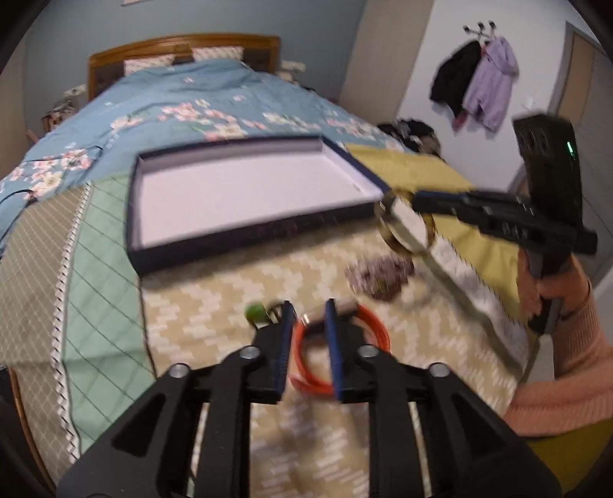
What is the true 3D distance from the spot at pixel (479, 322) to the shallow dark box located at (215, 249)? Tell me briefly.
27.8cm

i need the depth for the shallow dark box located at (215, 249)
Answer in a sentence.
Its depth is about 19.4cm.

Work out how far the spot at pixel (462, 347) is from the camera's viewpoint. Answer in a sentence.
The camera is 17.4cm from the spot at pixel (462, 347).

For this image, determine the depth of the spot at pixel (160, 314). Tell me briefly.
Roughly 14.6cm.

depth of the spot at pixel (157, 200)
Tell me briefly.
About 22.7cm.

How far is it from the spot at pixel (462, 347) over to the spot at pixel (135, 216)? Tell me briefly.
34.9cm

